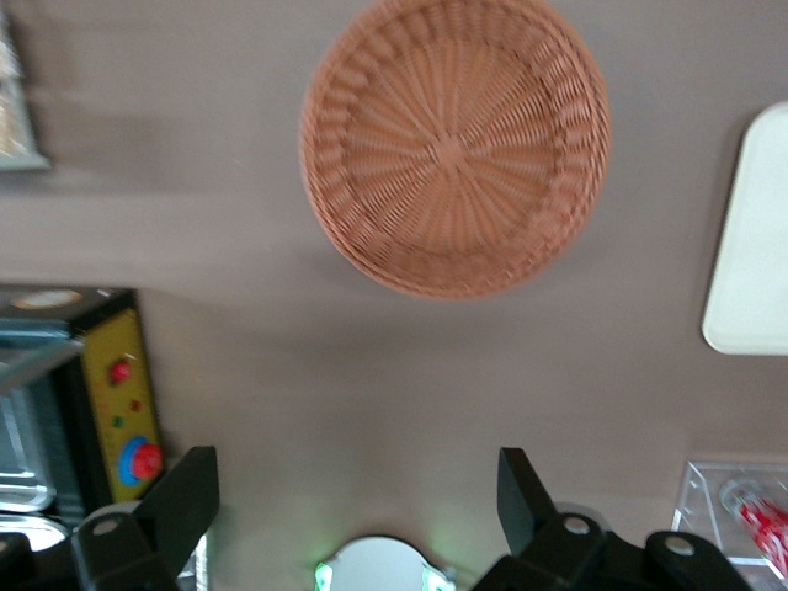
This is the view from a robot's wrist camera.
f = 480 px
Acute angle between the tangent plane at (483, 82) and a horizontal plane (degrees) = 5
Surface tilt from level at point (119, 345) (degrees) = 87
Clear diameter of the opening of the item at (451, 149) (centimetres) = 28
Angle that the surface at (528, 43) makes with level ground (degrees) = 62
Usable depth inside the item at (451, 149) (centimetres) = 5
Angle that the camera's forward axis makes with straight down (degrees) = 19
